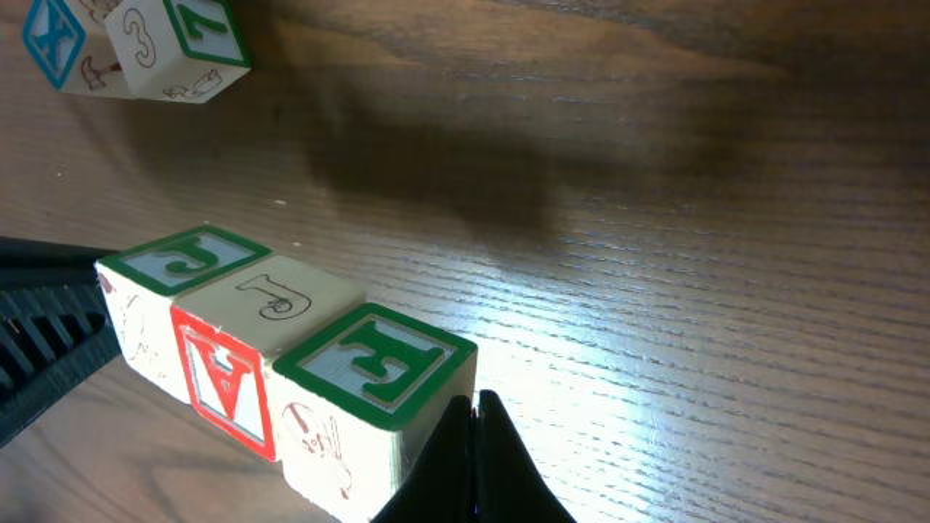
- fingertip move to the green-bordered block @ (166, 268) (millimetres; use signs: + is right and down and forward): (-70, -23, 27)
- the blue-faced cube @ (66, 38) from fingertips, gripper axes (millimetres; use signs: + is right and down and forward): (-146, -74, 117)
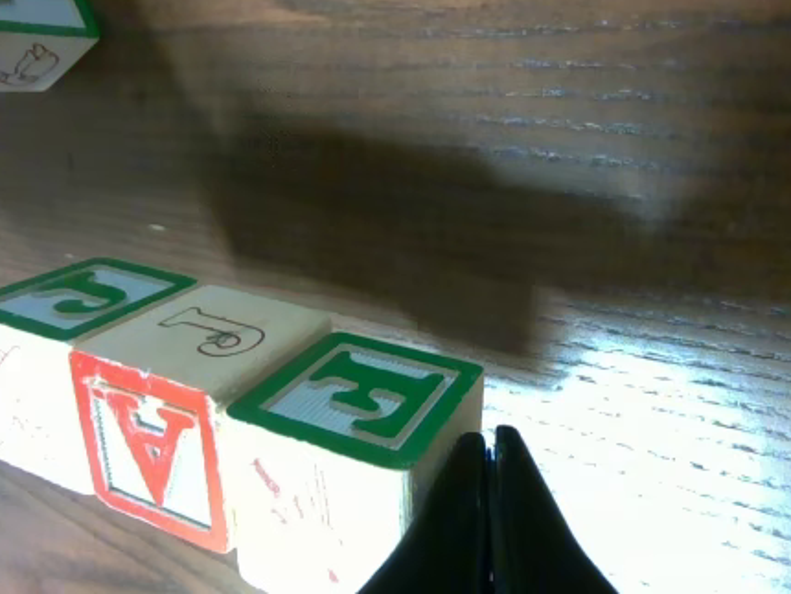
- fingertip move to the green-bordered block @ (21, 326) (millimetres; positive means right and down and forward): (-73, -21, 11)
